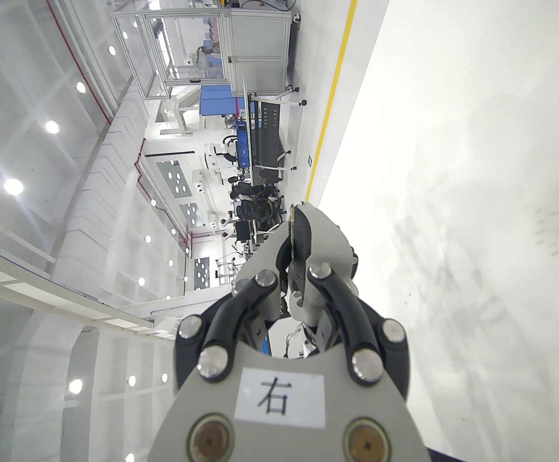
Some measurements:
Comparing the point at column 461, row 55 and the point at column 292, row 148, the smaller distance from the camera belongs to the point at column 461, row 55.
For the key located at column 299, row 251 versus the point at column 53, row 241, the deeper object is the point at column 53, row 241.
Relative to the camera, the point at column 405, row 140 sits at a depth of 0.30 metres.
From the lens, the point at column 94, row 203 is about 3.26 metres away.
